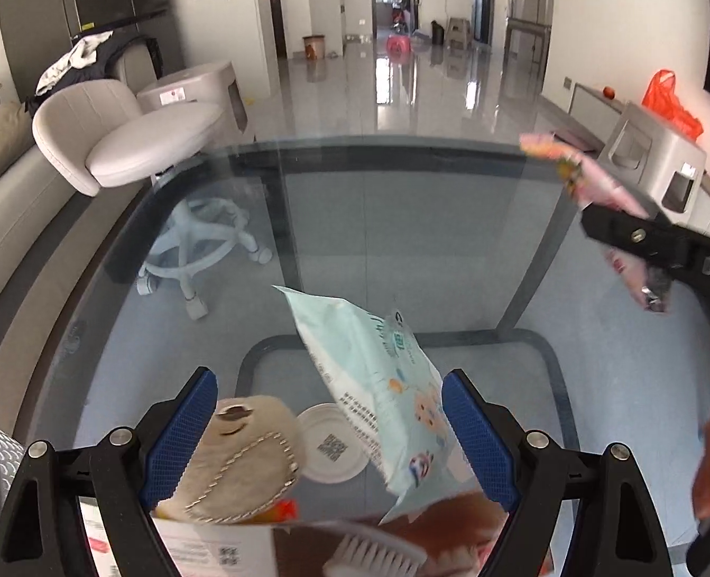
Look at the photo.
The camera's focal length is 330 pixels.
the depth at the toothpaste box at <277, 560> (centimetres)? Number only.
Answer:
8.4
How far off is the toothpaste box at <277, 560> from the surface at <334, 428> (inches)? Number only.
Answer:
3.2
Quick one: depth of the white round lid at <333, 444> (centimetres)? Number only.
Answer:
15.2
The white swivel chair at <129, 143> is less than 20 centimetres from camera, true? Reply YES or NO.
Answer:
NO
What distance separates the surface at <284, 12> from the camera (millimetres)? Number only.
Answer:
2466
